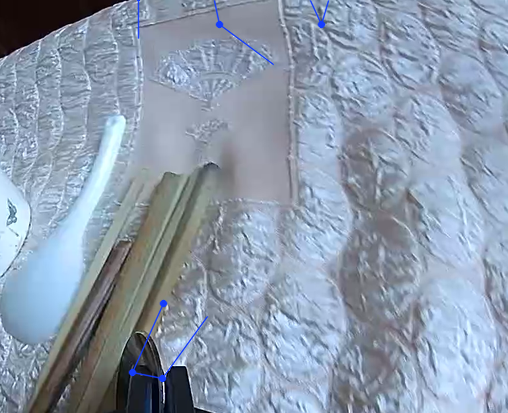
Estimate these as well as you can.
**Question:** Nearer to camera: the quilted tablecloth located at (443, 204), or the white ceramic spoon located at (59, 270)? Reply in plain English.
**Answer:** I'd say the quilted tablecloth.

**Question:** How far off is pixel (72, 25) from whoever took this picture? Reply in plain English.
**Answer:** Maybe 277 millimetres.

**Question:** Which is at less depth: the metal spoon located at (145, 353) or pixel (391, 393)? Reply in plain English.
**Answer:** The nearer one is pixel (391, 393).

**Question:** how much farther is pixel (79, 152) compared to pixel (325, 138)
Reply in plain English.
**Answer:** 62 millimetres, approximately.

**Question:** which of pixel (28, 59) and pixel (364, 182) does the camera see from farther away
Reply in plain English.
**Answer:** It's pixel (28, 59).

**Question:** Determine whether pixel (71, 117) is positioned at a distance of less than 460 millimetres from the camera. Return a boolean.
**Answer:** True

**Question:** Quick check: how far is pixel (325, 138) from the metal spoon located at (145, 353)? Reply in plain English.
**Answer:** ~122 millimetres

